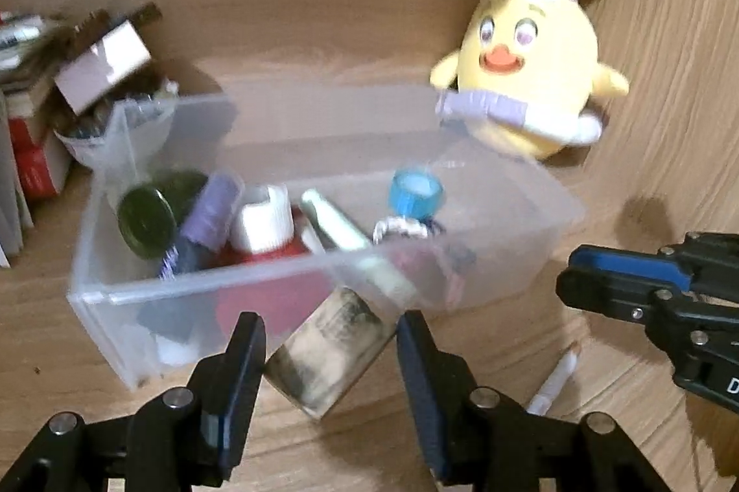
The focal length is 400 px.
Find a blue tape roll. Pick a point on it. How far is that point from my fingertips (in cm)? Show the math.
Where the fingertips would meet: pixel (331, 326), depth ≈ 13.1 cm
Blue tape roll: pixel (417, 193), depth ≈ 29.1 cm
Forward = object depth - fingertip depth = 29.1 - 13.1 = 16.0 cm
Right of the fingertips ≈ 6.3 cm
Down from the fingertips ≈ -5.6 cm
Total distance = √(forward² + right² + down²) = √(16.0² + 6.3² + (-5.6)²) = 18.1 cm
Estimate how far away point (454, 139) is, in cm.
31.1
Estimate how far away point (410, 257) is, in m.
0.167
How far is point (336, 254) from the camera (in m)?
0.155
